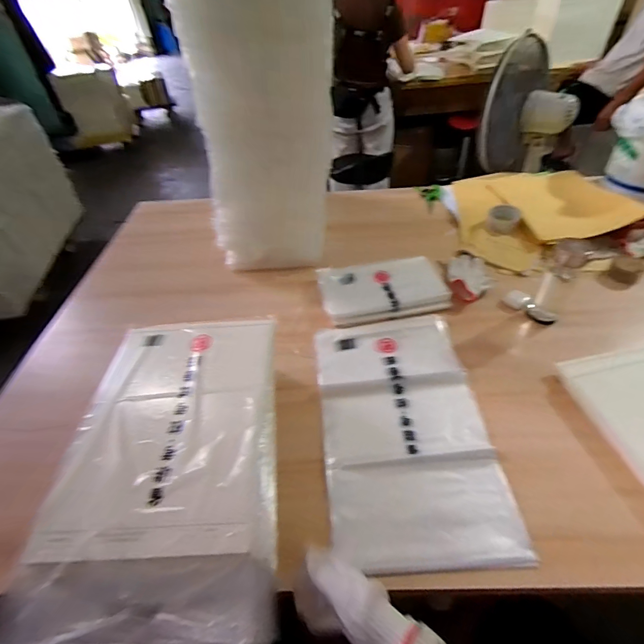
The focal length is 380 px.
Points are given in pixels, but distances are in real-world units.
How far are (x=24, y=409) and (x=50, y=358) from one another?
0.223 metres

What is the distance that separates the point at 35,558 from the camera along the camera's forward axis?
0.431 metres

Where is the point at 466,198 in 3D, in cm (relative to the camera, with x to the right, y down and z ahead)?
(48.2, -41.1, 125.5)

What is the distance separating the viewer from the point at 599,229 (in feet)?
3.458

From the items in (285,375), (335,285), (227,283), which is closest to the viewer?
(285,375)

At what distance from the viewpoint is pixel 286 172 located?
87.8cm

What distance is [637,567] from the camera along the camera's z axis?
0.509 metres

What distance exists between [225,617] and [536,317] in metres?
0.825

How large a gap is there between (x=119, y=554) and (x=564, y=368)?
2.652 ft

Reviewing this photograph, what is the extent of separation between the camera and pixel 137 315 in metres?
1.143

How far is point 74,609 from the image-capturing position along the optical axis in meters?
0.409

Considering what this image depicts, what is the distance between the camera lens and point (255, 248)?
1047 mm

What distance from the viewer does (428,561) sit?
532 millimetres

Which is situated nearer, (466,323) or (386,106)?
(466,323)

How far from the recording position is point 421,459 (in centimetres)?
65.2

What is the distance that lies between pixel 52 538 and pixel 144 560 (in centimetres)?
11.4

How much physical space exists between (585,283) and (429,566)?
805 mm

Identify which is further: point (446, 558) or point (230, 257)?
point (230, 257)

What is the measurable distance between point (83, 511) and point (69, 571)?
0.062 meters

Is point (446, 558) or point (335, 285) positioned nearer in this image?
point (446, 558)

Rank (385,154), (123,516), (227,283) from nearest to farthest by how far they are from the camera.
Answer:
(123,516)
(227,283)
(385,154)

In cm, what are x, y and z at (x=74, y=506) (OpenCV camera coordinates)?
(-30.7, 22.9, 46.7)

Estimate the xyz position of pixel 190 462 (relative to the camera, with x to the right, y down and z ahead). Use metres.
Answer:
(-0.175, 0.187, 0.501)
